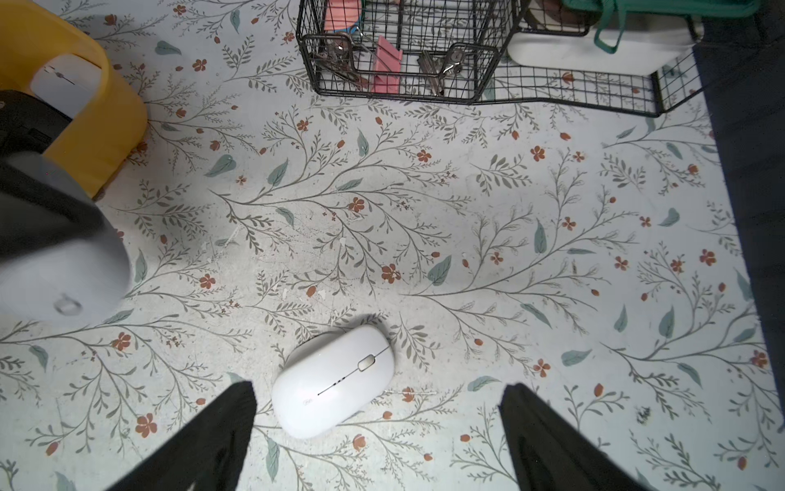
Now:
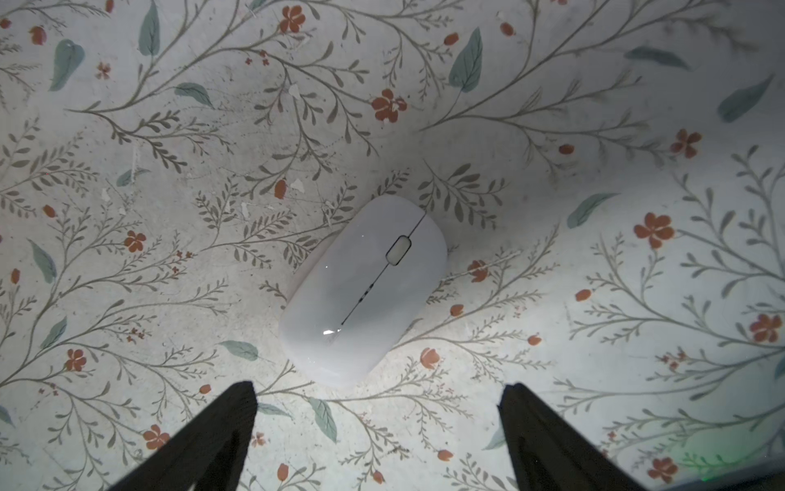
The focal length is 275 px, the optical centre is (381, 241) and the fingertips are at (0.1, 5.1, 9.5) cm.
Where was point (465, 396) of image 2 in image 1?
[372, 480]
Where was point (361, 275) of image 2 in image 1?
[339, 368]
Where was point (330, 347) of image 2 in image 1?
[302, 407]
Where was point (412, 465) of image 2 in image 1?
out of view
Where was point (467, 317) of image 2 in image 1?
[392, 423]
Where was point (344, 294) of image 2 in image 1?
[325, 376]
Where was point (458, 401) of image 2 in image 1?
[366, 482]
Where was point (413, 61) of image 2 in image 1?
[412, 256]
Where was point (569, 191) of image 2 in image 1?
[474, 367]
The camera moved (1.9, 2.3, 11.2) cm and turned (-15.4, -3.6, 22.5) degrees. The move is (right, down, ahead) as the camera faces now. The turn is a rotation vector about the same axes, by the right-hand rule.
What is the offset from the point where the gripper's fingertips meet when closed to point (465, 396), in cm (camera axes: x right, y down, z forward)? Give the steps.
Match in image 1: (372, 480)
Lens distortion: small, but non-square pixels can throw off triangulation
Depth by eye ≈ 16.8 cm
Right of the camera ≈ 5.1 cm
Down from the camera ≈ 8.9 cm
From the fingertips = (right, down, depth) − fingertips = (5.1, 8.9, 16.8) − (0.1, 5.1, 9.5) = (5.0, 3.8, 7.3) cm
Between the fingers? no
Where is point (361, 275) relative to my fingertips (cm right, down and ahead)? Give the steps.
Match in image 1: (339, 368)
Lens distortion: small, but non-square pixels can throw off triangulation
Depth by eye ≈ 14.2 cm
Right of the camera ≈ -1.1 cm
Down from the camera ≈ 1.6 cm
From the fingertips = (right, down, depth) − fingertips = (-1.1, 1.6, 14.2) − (0.1, 5.1, 9.5) = (-1.2, -3.5, 4.7) cm
Between the fingers? no
